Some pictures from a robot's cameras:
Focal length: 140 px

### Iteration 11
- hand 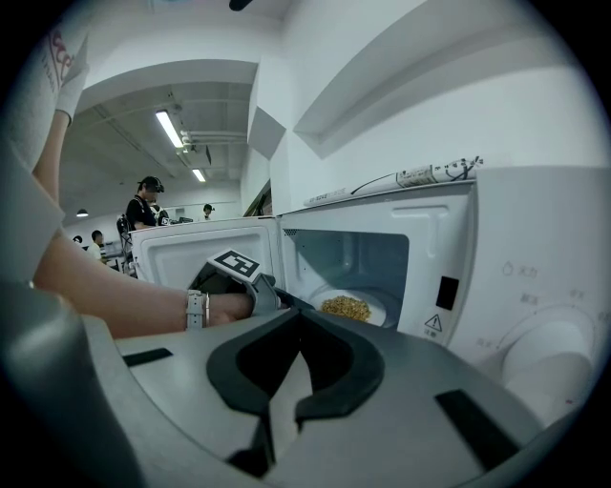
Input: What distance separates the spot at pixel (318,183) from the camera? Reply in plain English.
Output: In camera coordinates, the spot at pixel (318,183) has a depth of 28.2 inches.

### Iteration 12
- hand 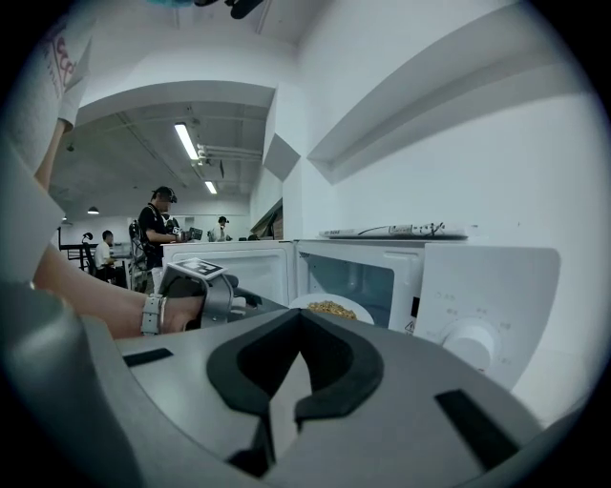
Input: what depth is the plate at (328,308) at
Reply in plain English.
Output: The plate at (328,308) has a depth from the camera of 10.0 inches.
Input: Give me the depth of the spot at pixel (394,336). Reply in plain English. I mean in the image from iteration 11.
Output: The range from the camera to the spot at pixel (394,336) is 2.5 inches.
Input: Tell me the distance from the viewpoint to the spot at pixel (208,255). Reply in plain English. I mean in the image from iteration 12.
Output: Looking through the camera, the spot at pixel (208,255) is about 12.4 inches away.
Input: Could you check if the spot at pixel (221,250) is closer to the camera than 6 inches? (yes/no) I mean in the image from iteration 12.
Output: no
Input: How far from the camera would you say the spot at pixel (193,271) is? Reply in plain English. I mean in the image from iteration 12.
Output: The range from the camera to the spot at pixel (193,271) is 6.1 inches.
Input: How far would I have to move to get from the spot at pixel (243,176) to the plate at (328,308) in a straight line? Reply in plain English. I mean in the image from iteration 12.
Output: Straight-line distance, the spot at pixel (243,176) to the plate at (328,308): 189.5 inches.
